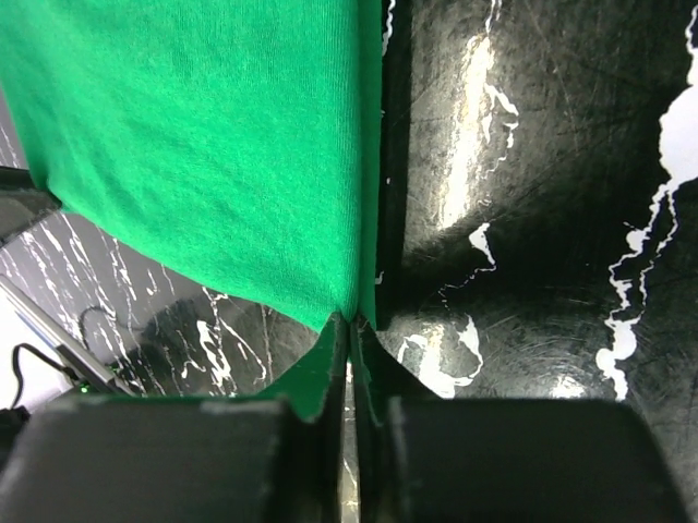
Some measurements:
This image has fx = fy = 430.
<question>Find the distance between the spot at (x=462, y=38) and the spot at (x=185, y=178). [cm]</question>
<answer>~11.8 centimeters</answer>
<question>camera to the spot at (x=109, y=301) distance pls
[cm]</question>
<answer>~34.8 centimeters</answer>
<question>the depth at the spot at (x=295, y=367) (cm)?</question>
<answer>~9.5 centimeters</answer>
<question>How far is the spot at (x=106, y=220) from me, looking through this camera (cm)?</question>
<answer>~21.6 centimeters</answer>
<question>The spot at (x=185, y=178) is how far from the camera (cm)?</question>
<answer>~16.8 centimeters</answer>
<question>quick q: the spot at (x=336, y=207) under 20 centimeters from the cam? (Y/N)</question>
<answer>Y</answer>
